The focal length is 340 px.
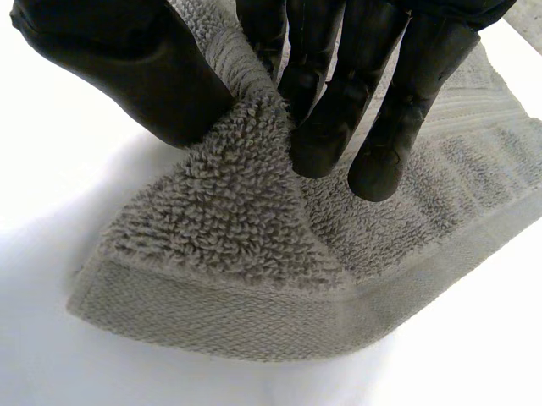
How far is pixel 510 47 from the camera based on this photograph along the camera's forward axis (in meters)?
0.444

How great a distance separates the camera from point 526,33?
48.3 cm
